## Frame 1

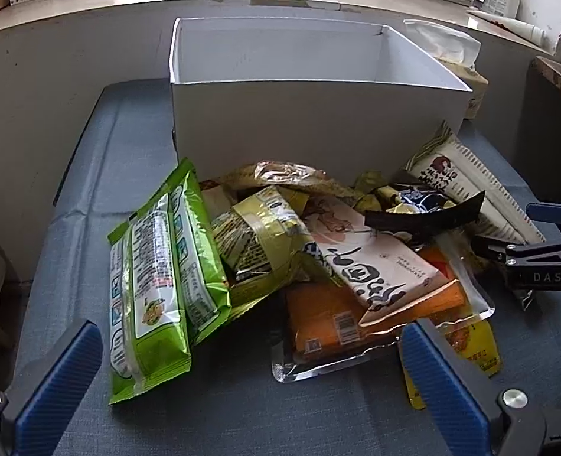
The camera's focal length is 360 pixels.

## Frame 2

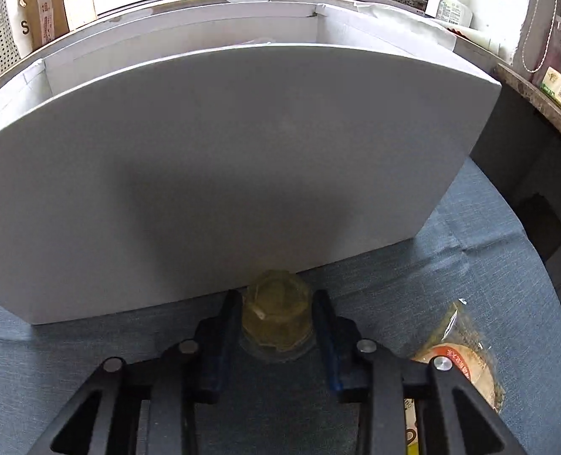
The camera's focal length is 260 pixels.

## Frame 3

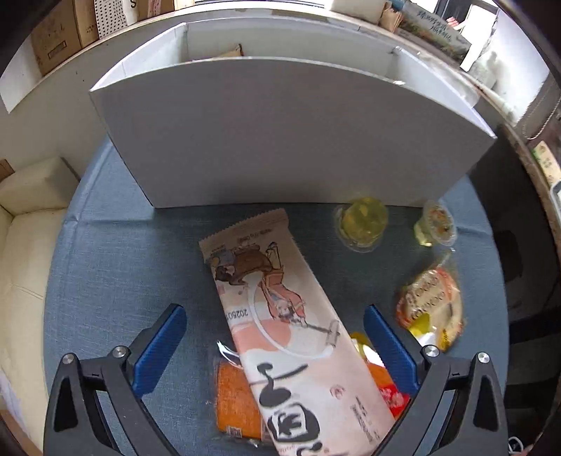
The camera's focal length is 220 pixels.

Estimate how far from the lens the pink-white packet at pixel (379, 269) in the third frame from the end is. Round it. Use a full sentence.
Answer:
The pink-white packet at pixel (379, 269) in the third frame from the end is at a depth of 23 cm.
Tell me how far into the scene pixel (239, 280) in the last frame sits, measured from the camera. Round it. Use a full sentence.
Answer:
Relative to the camera, pixel (239, 280) in the last frame sits at a depth of 12 cm.
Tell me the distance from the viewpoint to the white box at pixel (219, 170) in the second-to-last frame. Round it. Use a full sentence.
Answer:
The camera sees the white box at pixel (219, 170) in the second-to-last frame at a depth of 7 cm.
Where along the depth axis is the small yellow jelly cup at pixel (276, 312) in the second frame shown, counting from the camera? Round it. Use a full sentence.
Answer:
Looking through the camera, the small yellow jelly cup at pixel (276, 312) in the second frame shown is about 11 cm away.
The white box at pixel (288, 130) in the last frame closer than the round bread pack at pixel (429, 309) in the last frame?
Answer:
Yep
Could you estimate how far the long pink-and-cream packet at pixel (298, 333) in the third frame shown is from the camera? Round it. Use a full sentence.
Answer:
Along the camera's viewing axis, the long pink-and-cream packet at pixel (298, 333) in the third frame shown is 10 cm out.
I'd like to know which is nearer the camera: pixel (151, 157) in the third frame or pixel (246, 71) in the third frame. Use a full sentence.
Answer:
Between pixel (151, 157) in the third frame and pixel (246, 71) in the third frame, the one closer to the camera is pixel (246, 71) in the third frame.
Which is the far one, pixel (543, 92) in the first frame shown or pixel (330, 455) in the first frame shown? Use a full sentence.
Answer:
When pixel (543, 92) in the first frame shown and pixel (330, 455) in the first frame shown are compared by camera distance, the farther is pixel (543, 92) in the first frame shown.
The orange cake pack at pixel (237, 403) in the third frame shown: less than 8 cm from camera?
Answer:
Nope
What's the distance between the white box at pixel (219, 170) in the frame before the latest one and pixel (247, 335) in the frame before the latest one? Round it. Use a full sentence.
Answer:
The distance of the white box at pixel (219, 170) in the frame before the latest one from pixel (247, 335) in the frame before the latest one is about 9 cm.
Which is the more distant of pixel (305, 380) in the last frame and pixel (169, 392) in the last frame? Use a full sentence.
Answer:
Between pixel (305, 380) in the last frame and pixel (169, 392) in the last frame, the object deeper in the scene is pixel (169, 392) in the last frame.
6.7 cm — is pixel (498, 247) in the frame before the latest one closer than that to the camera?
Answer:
Nope
